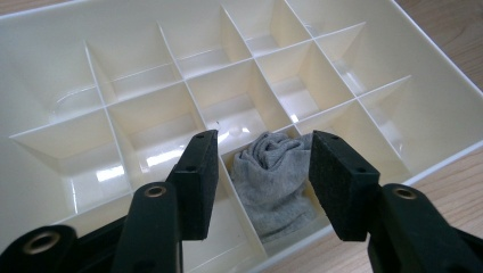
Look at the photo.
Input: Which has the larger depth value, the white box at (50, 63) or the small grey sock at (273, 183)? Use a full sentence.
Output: Measured from the camera, the farther of the white box at (50, 63) and the small grey sock at (273, 183) is the white box.
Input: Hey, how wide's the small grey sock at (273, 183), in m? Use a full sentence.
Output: A gripper closing on the small grey sock at (273, 183) needs an opening of about 0.047 m.
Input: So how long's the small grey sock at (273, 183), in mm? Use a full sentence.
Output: The maximum extent of the small grey sock at (273, 183) is roughly 73 mm.
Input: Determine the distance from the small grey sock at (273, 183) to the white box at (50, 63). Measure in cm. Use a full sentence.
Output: The small grey sock at (273, 183) and the white box at (50, 63) are 19.3 cm apart.
